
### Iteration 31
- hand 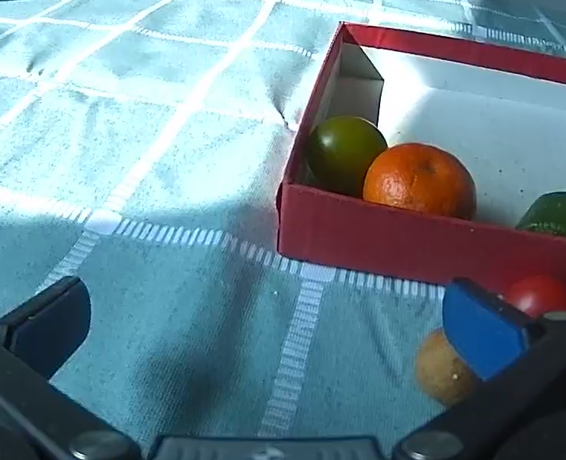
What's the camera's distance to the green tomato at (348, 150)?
~9.0 in
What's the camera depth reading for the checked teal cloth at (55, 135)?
~10.6 in
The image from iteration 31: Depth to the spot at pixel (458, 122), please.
~12.2 in

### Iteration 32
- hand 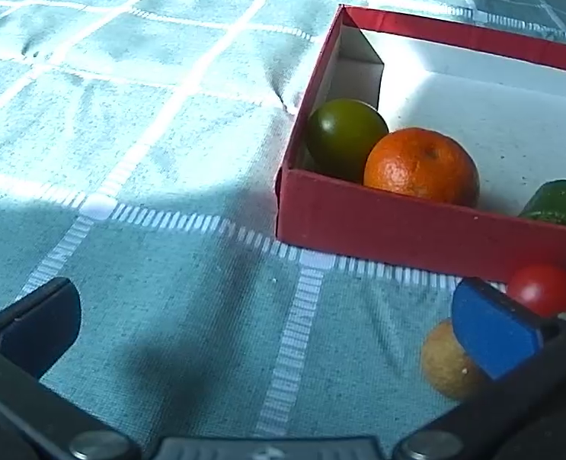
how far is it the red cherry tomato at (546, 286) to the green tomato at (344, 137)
~3.9 in
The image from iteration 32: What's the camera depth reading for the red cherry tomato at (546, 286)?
~6.9 in
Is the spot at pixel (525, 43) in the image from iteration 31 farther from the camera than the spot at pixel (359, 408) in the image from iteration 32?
yes

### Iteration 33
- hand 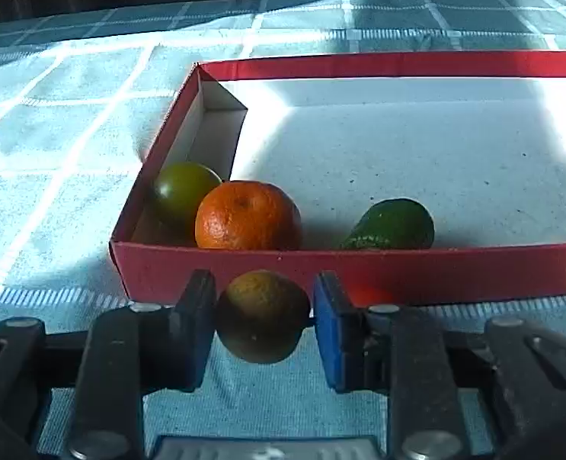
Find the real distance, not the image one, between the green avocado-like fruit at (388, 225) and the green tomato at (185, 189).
~3.6 in
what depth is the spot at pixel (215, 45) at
~18.5 in
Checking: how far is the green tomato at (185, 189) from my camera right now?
~10.0 in
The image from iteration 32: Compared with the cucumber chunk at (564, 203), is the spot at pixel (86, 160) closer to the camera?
no
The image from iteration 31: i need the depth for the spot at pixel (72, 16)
~16.1 in
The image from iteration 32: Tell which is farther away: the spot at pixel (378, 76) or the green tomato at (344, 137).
the spot at pixel (378, 76)
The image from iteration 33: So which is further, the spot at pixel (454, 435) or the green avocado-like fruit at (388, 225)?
the green avocado-like fruit at (388, 225)
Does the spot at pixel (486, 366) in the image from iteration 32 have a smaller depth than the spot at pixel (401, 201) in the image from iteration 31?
yes
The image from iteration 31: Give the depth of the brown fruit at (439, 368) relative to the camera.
~6.3 in
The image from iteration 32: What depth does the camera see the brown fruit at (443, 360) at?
~6.1 in
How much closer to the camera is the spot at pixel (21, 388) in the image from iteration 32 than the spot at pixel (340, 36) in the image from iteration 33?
15.4 in
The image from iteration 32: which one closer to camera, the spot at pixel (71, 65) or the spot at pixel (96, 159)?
the spot at pixel (96, 159)
